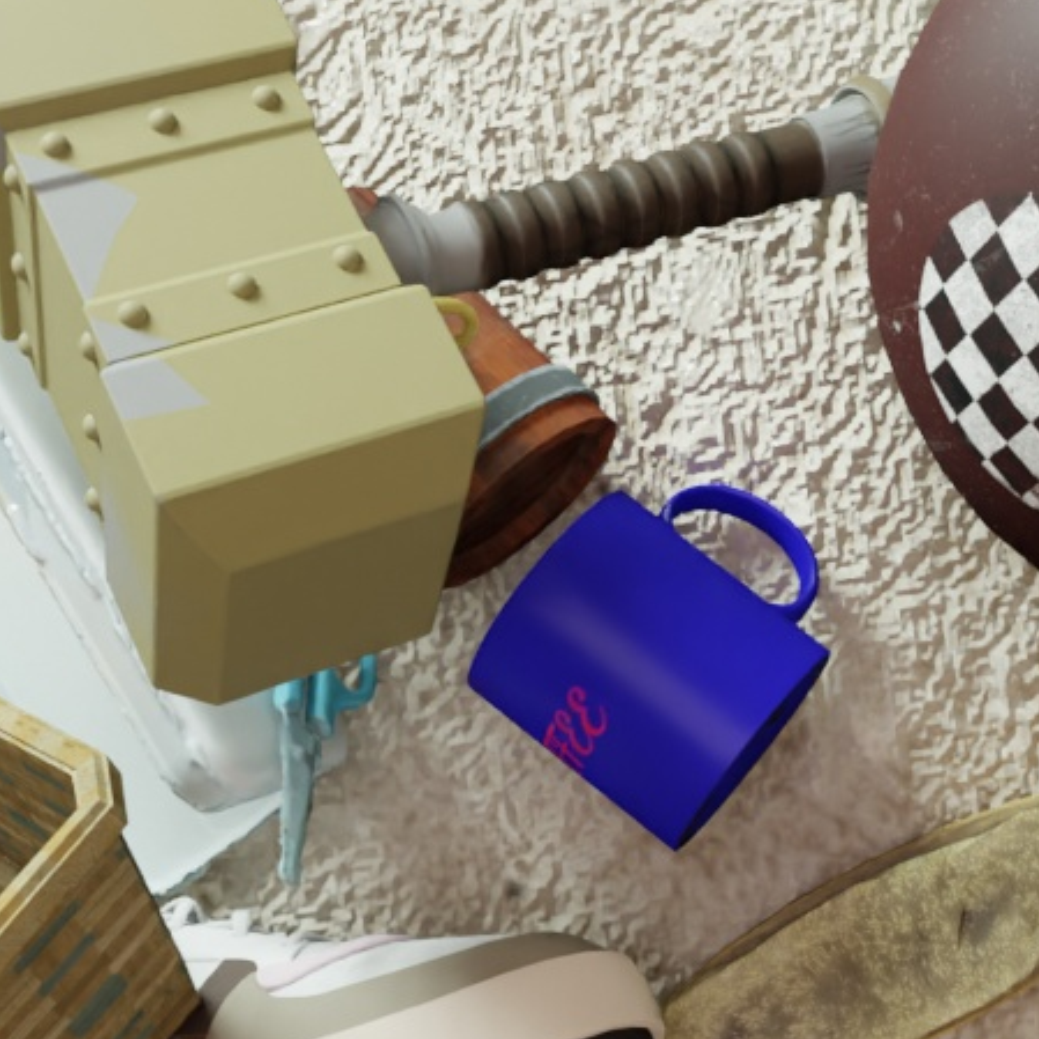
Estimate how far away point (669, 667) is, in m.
0.633
